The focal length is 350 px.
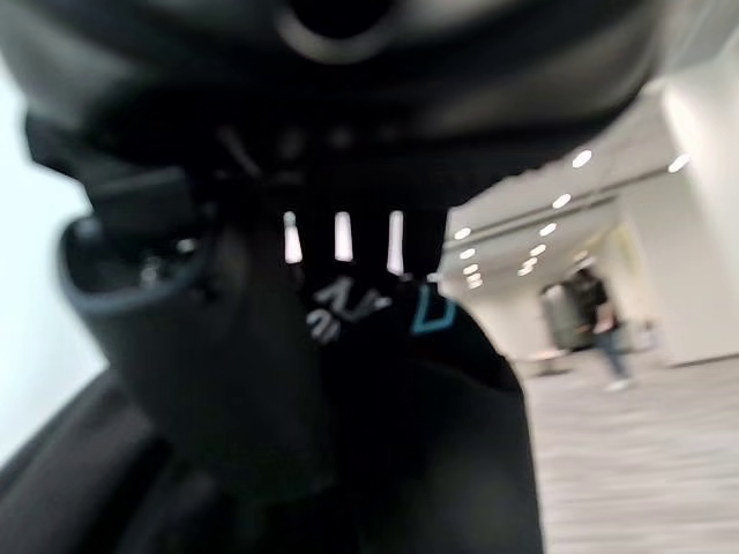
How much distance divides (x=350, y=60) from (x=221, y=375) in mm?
57

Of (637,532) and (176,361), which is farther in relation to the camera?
(637,532)

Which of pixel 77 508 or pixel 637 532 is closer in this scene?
pixel 77 508

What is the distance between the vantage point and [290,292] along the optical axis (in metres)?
0.073

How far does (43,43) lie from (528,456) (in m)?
0.122

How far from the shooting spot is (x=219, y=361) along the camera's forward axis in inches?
2.53

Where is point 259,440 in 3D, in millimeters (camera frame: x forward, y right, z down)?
(75, -24, 33)

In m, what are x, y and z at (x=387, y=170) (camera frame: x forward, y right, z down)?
(0.060, 0.003, -0.021)

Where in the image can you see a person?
[602,330]

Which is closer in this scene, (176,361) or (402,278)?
(176,361)

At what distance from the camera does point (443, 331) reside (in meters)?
0.098

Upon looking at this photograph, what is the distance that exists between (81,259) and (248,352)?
0.031 m

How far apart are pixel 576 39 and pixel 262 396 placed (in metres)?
0.078

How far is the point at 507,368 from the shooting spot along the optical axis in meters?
0.096

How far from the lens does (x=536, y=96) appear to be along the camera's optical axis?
0.053m

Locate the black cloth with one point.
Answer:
[439,381]

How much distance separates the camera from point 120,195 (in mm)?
53

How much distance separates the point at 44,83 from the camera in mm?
47

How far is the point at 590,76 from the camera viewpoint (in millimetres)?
50
